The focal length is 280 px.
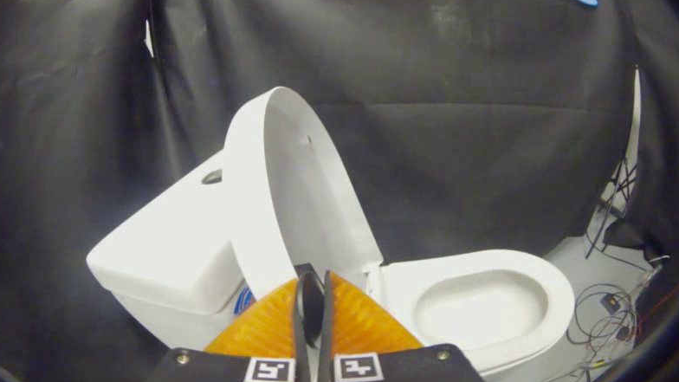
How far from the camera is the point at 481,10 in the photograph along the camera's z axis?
19.79 inches

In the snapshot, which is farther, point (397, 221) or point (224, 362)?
point (397, 221)

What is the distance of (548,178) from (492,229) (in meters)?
0.249

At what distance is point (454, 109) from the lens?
63.4 centimetres

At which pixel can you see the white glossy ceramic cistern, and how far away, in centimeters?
(168, 254), 16.3 centimeters

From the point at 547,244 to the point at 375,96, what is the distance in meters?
0.814

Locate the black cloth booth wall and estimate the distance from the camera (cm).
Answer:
[445, 111], 63.8 cm

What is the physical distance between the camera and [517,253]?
0.493m

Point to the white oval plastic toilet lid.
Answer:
[294, 184]

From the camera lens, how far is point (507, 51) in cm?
54.7

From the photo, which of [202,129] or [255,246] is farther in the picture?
[202,129]

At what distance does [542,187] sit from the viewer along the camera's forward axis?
69.2 cm

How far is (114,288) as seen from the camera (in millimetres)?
163

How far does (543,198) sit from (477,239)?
257 mm

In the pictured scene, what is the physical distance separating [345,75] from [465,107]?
311 mm

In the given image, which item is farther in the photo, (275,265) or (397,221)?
(397,221)

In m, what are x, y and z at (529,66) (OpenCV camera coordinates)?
(0.513, -0.359, 0.553)

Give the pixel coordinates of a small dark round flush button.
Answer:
(211,177)

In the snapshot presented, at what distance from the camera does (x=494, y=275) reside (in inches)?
18.92

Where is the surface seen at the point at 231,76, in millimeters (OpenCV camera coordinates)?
(-250, -308, 583)

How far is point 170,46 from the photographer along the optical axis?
460 millimetres
